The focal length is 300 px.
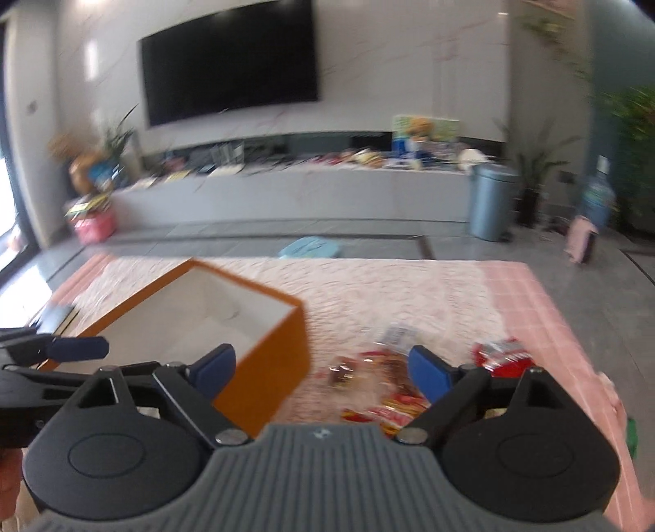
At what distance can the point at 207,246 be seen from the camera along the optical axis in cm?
160.5

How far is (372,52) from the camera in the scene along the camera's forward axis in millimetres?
1400

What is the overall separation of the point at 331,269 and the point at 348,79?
1461mm

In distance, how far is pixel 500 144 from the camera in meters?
1.602

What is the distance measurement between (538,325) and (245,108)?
1.790 m

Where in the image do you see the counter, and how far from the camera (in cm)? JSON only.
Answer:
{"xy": [409, 287], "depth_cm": 52.9}

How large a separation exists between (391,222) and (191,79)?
1520 mm

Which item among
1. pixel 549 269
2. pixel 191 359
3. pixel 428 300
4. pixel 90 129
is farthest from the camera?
pixel 90 129

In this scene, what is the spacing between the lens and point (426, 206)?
1.654m

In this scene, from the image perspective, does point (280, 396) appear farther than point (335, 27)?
No

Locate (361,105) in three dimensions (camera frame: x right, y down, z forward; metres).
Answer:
(0.224, -1.000, 1.604)

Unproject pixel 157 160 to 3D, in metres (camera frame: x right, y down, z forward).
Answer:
(-1.218, -0.844, 1.906)

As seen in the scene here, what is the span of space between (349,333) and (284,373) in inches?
5.61

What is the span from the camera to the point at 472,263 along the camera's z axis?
581mm

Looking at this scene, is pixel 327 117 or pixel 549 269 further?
pixel 327 117

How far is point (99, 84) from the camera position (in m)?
1.503

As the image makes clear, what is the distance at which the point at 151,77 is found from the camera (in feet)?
4.772

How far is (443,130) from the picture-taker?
1599 millimetres
